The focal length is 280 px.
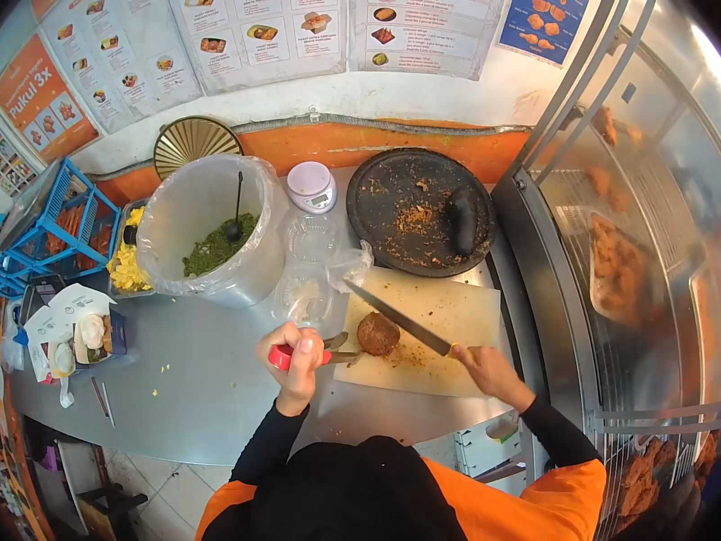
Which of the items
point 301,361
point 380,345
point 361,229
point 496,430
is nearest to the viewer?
point 301,361

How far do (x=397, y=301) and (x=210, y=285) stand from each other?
0.368 m

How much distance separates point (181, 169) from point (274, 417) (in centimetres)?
45.7

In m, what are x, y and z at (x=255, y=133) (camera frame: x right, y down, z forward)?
(-0.249, -0.328, 0.573)

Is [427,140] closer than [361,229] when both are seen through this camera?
No

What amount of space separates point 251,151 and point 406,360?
23.82 inches

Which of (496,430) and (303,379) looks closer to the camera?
(303,379)

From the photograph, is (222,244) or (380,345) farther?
(222,244)

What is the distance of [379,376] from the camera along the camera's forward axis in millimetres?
518

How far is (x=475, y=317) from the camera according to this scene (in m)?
0.565

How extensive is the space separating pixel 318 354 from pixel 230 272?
184 mm

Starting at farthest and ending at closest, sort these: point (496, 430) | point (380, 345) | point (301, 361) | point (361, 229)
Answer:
1. point (496, 430)
2. point (361, 229)
3. point (380, 345)
4. point (301, 361)

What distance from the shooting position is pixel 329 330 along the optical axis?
539 millimetres

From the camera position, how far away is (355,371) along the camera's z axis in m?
0.521

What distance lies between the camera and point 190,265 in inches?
20.37

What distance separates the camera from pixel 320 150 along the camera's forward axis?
0.668 metres

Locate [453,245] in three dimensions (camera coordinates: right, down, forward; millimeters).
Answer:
(206, -55, 588)

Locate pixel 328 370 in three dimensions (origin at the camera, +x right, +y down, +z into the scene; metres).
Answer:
(-0.064, 0.200, 0.530)

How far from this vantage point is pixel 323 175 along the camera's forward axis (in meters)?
0.656

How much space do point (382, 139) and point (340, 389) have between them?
595mm

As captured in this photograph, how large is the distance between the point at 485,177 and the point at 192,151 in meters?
0.875

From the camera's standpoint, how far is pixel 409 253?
587mm

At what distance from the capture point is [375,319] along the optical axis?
21.04 inches
